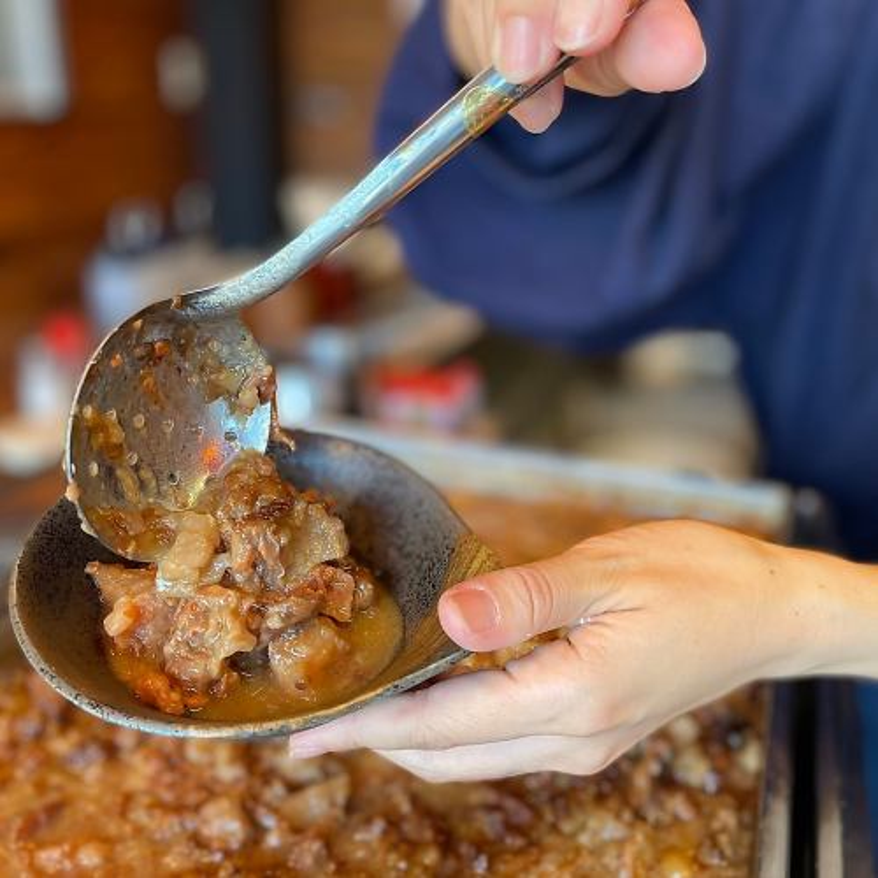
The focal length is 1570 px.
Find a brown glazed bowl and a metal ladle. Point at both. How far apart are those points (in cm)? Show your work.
Brown glazed bowl: at (374, 534), depth ≈ 50.6 cm
Metal ladle: at (216, 362), depth ≈ 48.5 cm
Difference in the image plane ≈ 7.3 cm
Depth difference = 50.6 − 48.5 = 2.1 cm
Distance = √(difference in the image plane² + depth difference²) = √(7.3² + 2.1²) = 7.6 cm
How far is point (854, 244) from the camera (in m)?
0.697
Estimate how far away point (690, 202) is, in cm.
68.6
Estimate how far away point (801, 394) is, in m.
0.751
